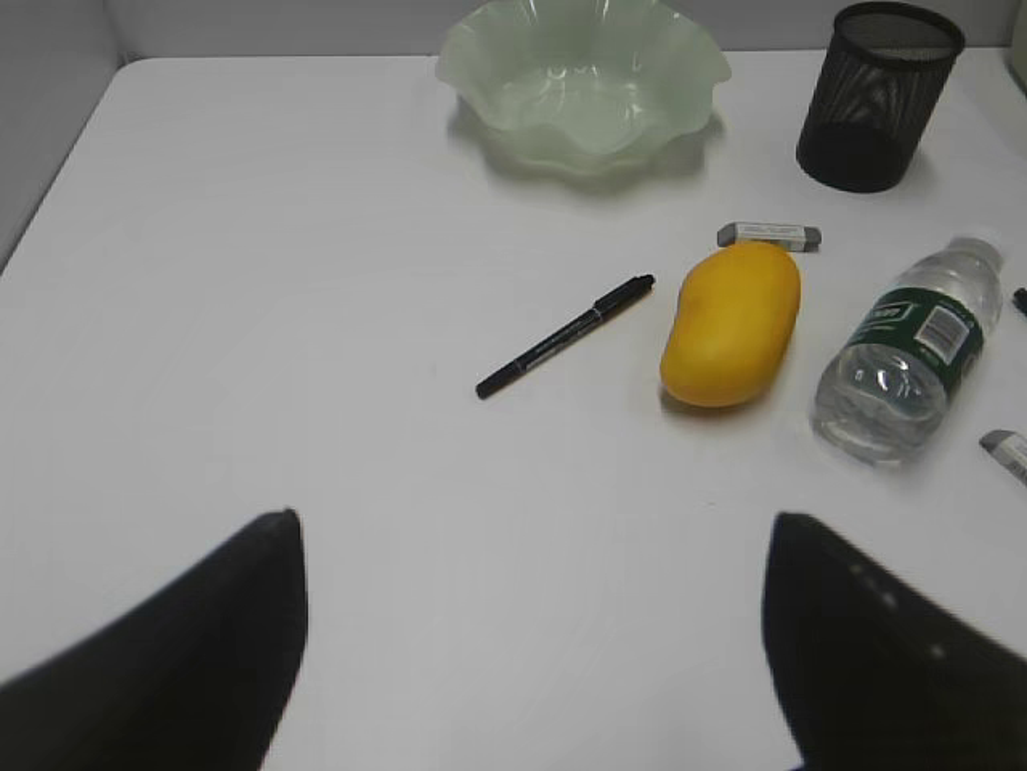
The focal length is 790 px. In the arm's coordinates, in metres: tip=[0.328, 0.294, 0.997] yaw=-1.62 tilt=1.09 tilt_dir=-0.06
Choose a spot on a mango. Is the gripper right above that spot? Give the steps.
Mango: pixel (732, 323)
Going straight down, the gripper lands: below the image
Offset right in the image: about 0.116 m
Offset up in the image: about 0.235 m
Image right, in the arm's axes = (cos(yaw), sin(yaw)) = (cos(-1.62), sin(-1.62)) = (-0.049, -0.999)
Image up, in the arm's axes = (-sin(yaw), cos(yaw)) = (0.999, -0.049)
Move = offset right * image right + offset up * image up = 0.116 * (-0.049, -0.999) + 0.235 * (0.999, -0.049) = (0.229, -0.127) m
New position = tip + move = (0.328, 0.294) + (0.229, -0.127) = (0.557, 0.167) m
Length of the move = sqrt(0.229^2 + (-0.127)^2) = 0.262 m
Lined up (within 0.02 m)? 0.262 >= 0.02, so no
